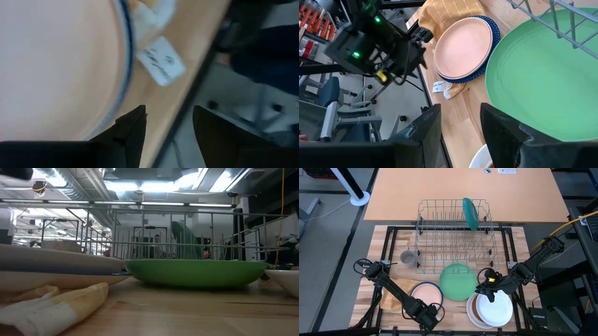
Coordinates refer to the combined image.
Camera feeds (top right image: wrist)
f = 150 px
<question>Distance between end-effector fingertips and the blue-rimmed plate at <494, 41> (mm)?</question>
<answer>319</answer>
